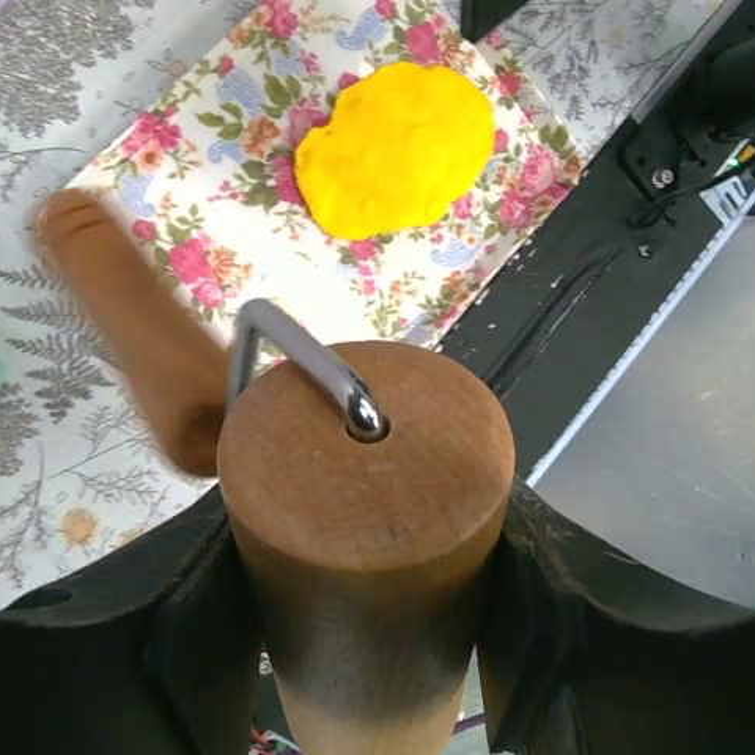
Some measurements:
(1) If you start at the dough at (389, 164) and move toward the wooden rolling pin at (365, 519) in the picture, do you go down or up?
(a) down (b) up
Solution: (a) down
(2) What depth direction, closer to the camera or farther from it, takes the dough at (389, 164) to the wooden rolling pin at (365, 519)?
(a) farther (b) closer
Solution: (b) closer
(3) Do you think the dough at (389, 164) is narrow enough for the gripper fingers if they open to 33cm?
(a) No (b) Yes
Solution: (b) Yes
